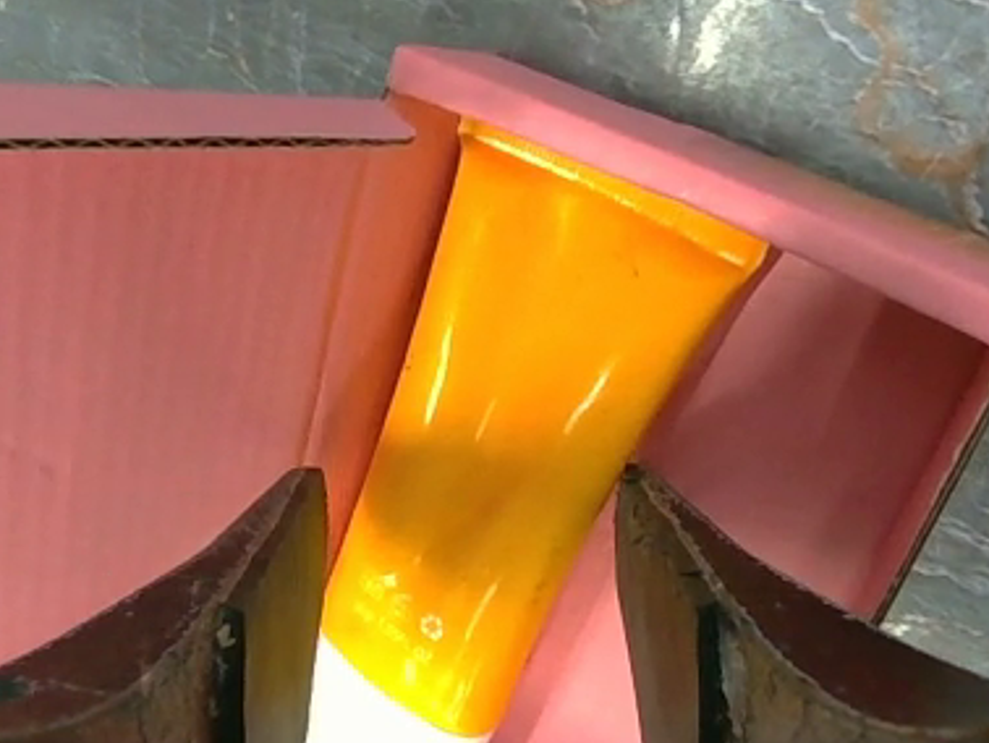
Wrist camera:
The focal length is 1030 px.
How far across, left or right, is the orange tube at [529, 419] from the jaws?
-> 8 mm to the right.
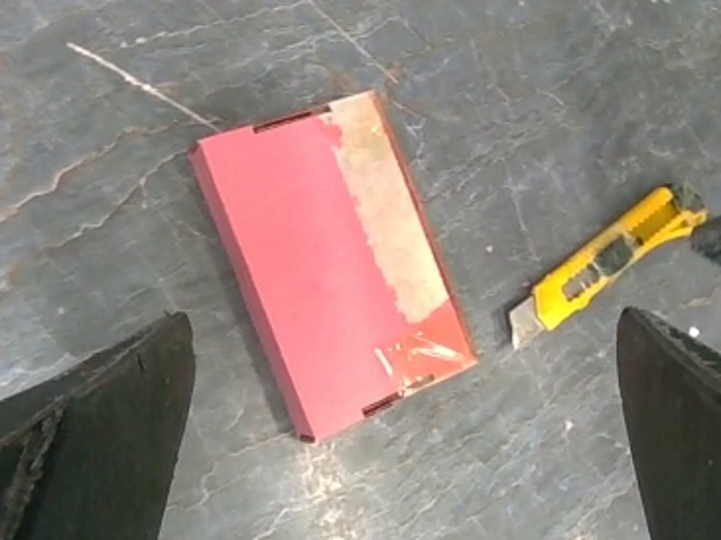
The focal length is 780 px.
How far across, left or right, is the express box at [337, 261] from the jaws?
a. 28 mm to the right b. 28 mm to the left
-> b
